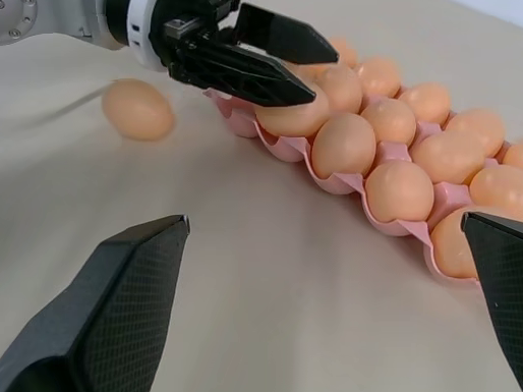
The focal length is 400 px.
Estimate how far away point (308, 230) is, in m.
0.259
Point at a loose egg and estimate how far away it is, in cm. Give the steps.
Pixel: (137, 109)
Endpoints: (111, 84), (163, 136)
Size in pixels = √((163 − 111)² + (136 − 84)²) = 74 px
Actual size ≈ 5.0 cm
Distance from the camera = focal length × actual size ÷ size in pixels = 400 × 5.0 ÷ 74 = 27.0 cm
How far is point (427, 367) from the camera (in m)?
0.193
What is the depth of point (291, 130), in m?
0.256
